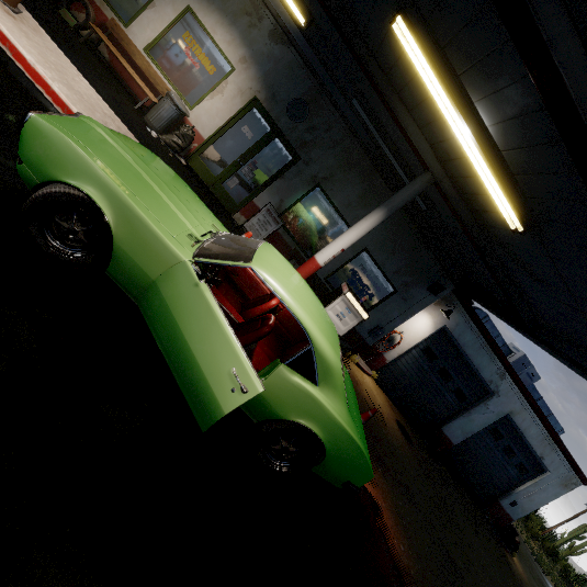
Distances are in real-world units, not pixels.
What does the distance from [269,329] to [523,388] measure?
12.6 metres

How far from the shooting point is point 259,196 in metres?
10.0

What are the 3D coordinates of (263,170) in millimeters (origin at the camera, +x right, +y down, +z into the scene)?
(-811, -3424, 9882)

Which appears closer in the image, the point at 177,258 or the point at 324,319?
the point at 177,258

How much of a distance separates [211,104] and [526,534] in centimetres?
4241

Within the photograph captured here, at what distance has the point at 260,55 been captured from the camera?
8973 millimetres

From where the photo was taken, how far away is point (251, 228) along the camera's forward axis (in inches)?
391

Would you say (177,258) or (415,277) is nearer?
(177,258)

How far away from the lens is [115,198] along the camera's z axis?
10.3 feet

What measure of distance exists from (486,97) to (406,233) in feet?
21.9

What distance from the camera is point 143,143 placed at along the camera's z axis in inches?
304

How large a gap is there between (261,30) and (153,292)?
855cm

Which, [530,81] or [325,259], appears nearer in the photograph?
[530,81]

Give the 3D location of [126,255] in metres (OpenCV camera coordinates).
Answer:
(-1.48, -0.34, 3.24)

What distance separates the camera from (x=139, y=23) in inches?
351

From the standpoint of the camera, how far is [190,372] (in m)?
3.09

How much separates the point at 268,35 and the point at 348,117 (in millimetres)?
2782

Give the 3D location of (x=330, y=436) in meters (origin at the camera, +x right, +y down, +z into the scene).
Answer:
(0.41, 1.54, 3.76)

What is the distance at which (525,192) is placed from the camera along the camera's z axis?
409cm

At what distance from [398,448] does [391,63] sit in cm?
909

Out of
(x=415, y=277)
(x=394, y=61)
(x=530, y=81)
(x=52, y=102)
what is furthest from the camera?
(x=415, y=277)

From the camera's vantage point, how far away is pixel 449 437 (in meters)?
13.2

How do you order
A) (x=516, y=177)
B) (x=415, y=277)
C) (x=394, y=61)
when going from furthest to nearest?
(x=415, y=277)
(x=394, y=61)
(x=516, y=177)
